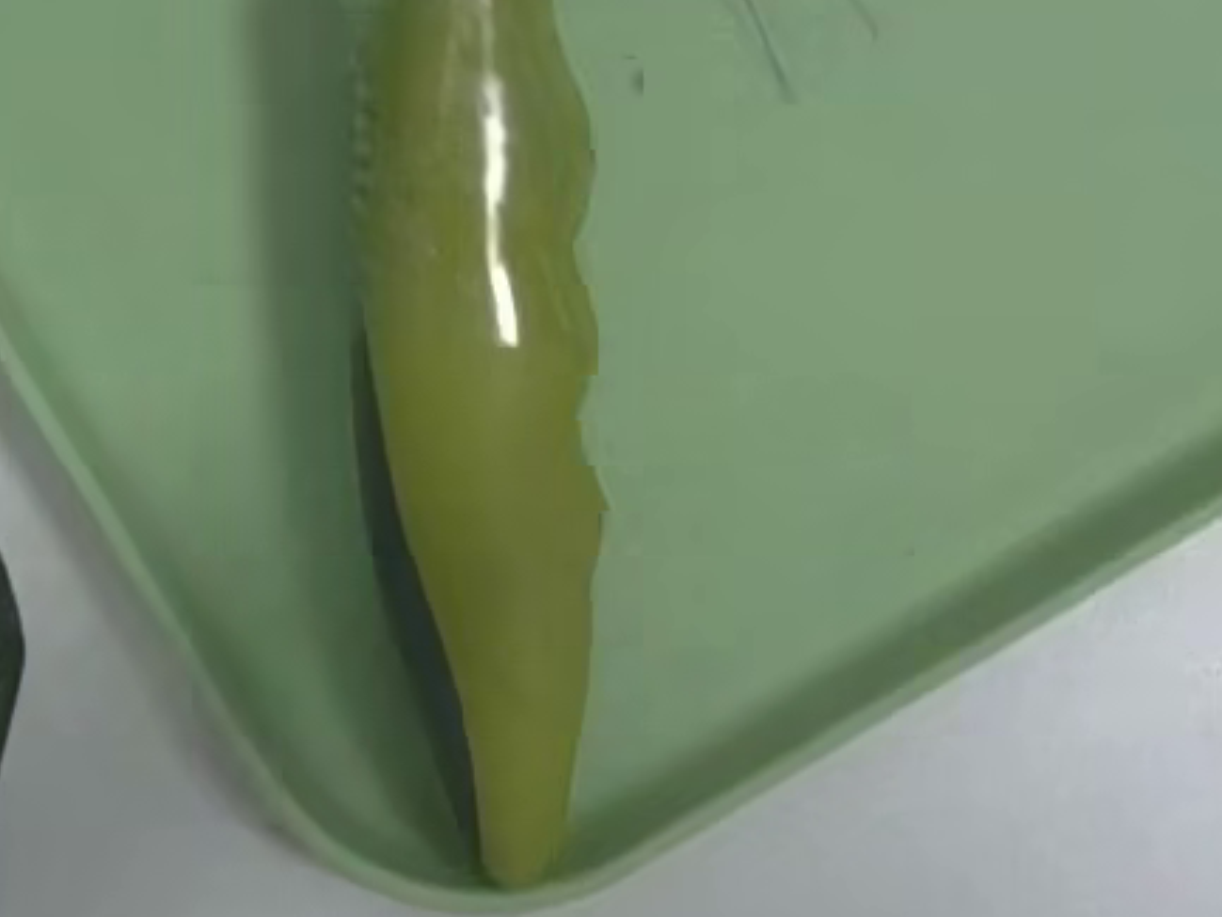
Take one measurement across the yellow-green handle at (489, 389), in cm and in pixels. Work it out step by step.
Actual span ≈ 2.5 cm
Edge pixels: (376, 393), (585, 387)
Span in the image = sqrt((585 - 376)^2 + (393 - 387)^2) = 209 px
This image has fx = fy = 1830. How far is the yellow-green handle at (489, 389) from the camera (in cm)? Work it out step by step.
Depth = focal length * actual span / span in the image = 1830 * 2.5 / 209 = 21.9 cm
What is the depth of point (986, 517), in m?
0.25
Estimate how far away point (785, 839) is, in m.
0.25
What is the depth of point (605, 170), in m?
0.24
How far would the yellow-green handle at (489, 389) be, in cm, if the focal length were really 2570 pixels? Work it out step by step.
Depth = focal length * actual span / span in the image = 2570 * 2.5 / 209 = 30.7 cm
